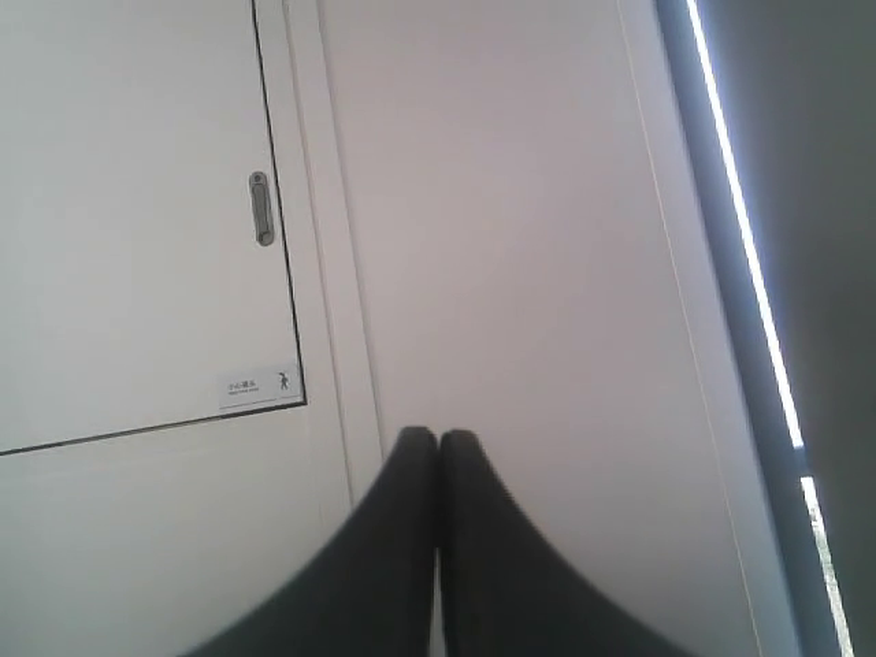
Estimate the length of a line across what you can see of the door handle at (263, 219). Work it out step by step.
Actual span ≈ 13.2 cm
Edge pixels: (256, 171), (267, 246)
Span in pixels = √((267 − 256)² + (246 − 171)²) = 76 px
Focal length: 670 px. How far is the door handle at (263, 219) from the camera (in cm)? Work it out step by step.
Depth = focal length × actual span ÷ span in pixels = 670 × 13.2 ÷ 76 = 116.4 cm
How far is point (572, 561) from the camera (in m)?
1.095
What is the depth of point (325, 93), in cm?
118.0
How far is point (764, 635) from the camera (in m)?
1.069
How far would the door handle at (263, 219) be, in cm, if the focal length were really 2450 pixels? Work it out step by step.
Depth = focal length × actual span ÷ span in pixels = 2450 × 13.2 ÷ 76 = 425.5 cm
